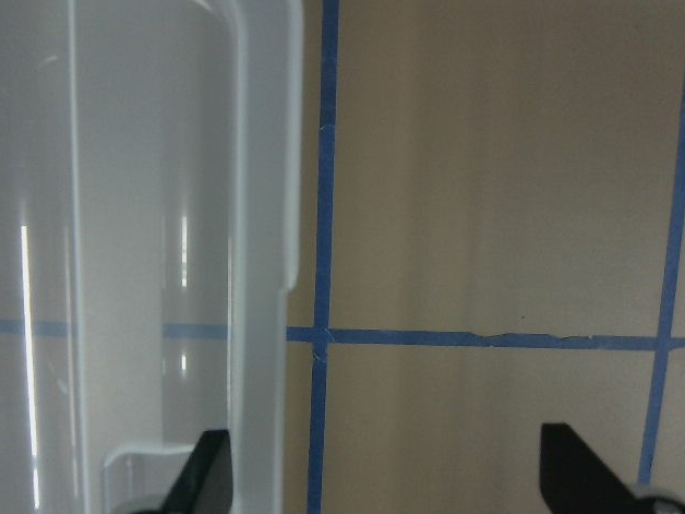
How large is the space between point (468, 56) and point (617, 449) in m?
0.290

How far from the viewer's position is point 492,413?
0.351 meters

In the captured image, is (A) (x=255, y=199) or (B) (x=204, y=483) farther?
(A) (x=255, y=199)

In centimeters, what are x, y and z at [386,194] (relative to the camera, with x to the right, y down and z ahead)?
(2.8, -4.0, 32.6)

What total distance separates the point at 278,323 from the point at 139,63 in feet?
0.599

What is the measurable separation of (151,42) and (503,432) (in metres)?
0.343

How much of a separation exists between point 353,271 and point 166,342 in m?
0.132

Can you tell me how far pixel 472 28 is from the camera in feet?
1.023

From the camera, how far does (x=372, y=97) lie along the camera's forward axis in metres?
0.316

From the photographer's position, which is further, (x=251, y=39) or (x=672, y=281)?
(x=672, y=281)

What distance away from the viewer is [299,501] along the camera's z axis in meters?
0.355

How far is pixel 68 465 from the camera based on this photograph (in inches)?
13.58

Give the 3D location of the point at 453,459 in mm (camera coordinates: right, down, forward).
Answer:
(78, 142, 355)

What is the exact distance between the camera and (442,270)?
1.097ft

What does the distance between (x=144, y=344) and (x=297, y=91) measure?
19.1 cm

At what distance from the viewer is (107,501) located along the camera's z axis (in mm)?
350

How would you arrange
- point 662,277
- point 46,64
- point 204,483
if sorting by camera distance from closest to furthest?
point 204,483, point 46,64, point 662,277

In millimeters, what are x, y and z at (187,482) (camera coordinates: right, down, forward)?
(-36, 52, 117)

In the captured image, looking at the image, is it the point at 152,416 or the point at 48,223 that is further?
the point at 152,416

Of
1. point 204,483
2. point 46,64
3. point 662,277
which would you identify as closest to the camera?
point 204,483

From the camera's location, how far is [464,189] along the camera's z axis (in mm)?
327

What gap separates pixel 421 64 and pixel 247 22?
0.109m

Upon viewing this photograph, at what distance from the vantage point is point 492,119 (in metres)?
0.321
